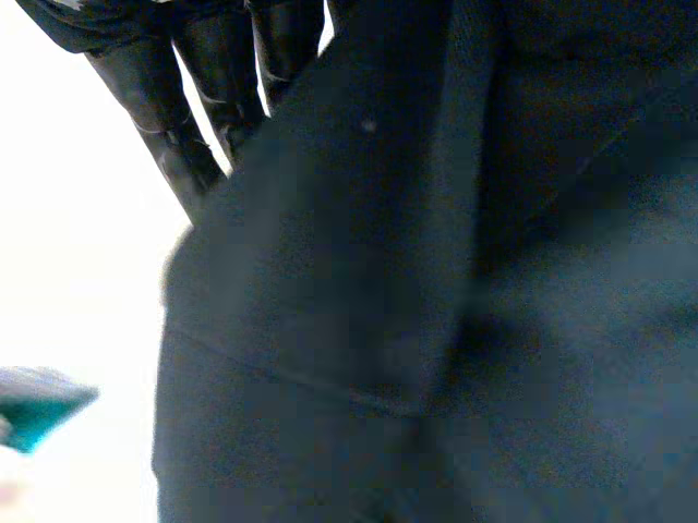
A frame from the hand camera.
Prompt: distance camera the spot at [10, 138]
Response: 42 centimetres.

Prompt: Say the depth of the spot at [10, 255].
Response: 43 centimetres.

Prompt: Is the spot at [161, 234] more distant from the camera than 20 centimetres? Return a boolean.
Response: True

Prompt: Tell me how far into the scene the spot at [32, 92] sits, measured from the camera.
Response: 42 centimetres.

Prompt: I'd like the distance from the camera to the spot at [29, 130].
Response: 42 centimetres.

Prompt: How far back from the lens is the spot at [58, 119]?
Response: 44 centimetres.

Prompt: Could you tell me how far apart the spot at [58, 119] and the spot at [161, 234] really are?
Response: 15 centimetres.

